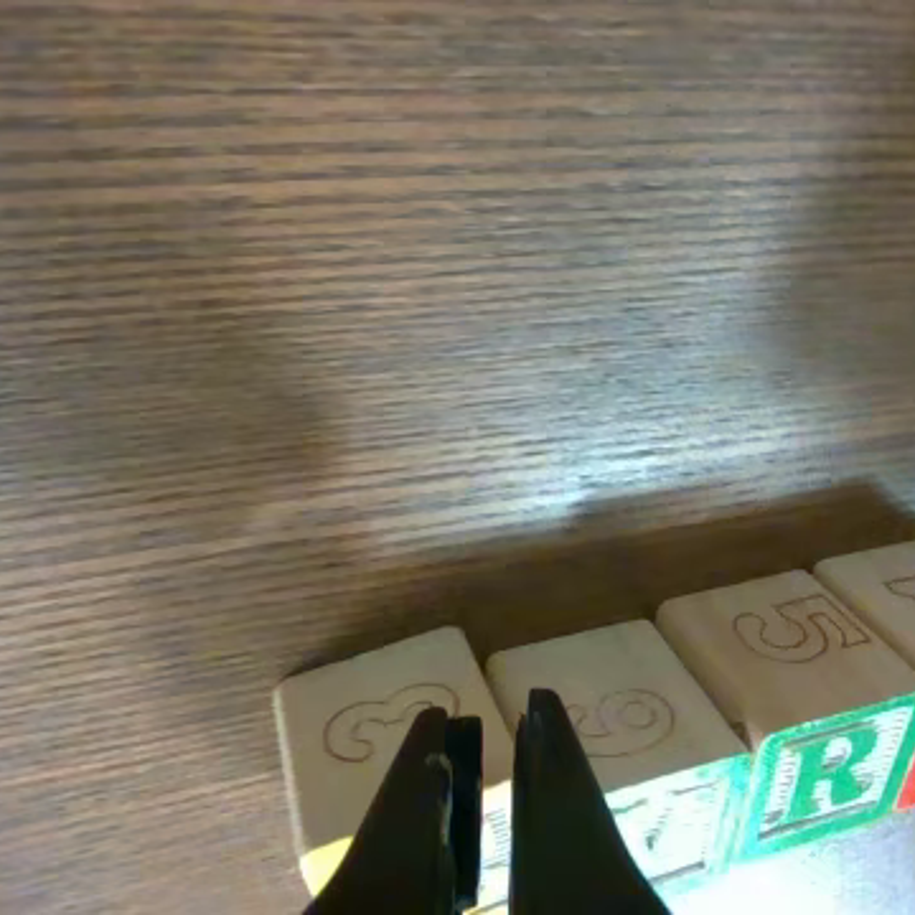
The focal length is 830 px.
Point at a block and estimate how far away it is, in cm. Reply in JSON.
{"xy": [817, 695], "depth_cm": 11.8}
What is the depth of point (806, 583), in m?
0.139
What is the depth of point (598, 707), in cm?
11.8
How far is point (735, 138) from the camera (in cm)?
10.4
